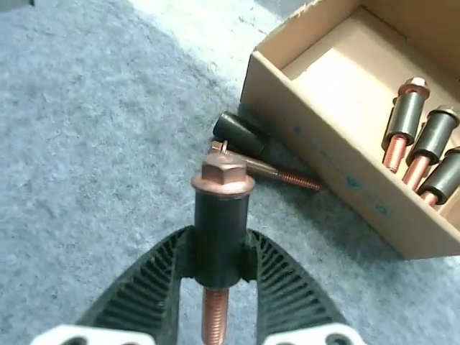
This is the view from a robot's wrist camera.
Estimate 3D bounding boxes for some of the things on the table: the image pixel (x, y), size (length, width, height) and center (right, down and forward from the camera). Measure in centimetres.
1. copper bolt: [419, 85], [1.9, 1.1, 2.2], [13.3, -5.8, 23.5] cm

